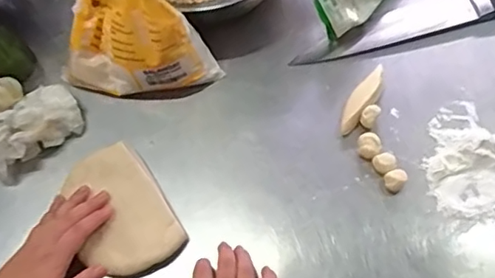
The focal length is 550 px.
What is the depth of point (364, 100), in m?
0.614
